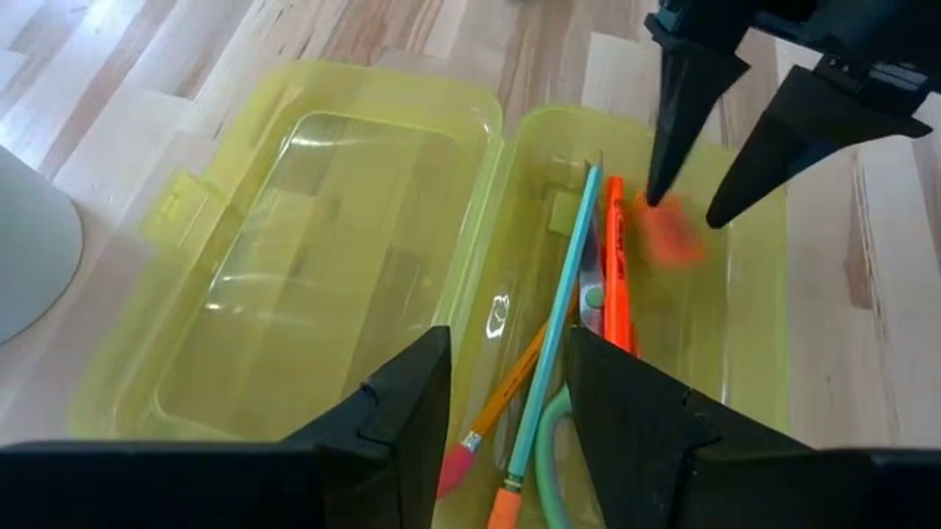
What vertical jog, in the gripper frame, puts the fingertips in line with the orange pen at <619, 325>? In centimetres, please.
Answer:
It's 4.3 cm down in the gripper's frame.
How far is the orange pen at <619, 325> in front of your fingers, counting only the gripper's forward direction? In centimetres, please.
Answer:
About 10.0 cm along the axis.
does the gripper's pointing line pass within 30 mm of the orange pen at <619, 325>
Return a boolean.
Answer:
false
